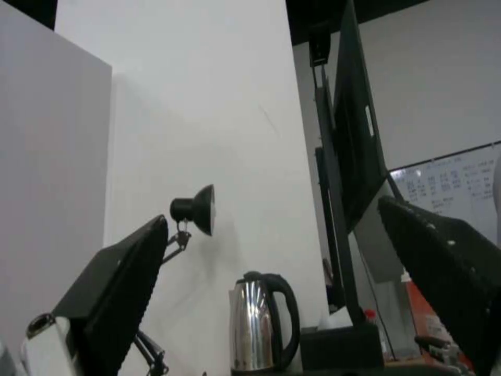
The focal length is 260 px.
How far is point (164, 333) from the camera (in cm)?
89.0
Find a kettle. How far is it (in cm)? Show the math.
Position in the image: (260, 324)
Edges: (229, 323), (299, 322)
Span in the image = √((299 - 229)² + (323 - 322)²) = 70 px
Actual span ≈ 19.9 cm
Distance = focal length × actual span / span in the image = 260 × 19.9 / 70 = 73.9 cm
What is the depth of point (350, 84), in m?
0.855
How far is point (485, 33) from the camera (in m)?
2.510
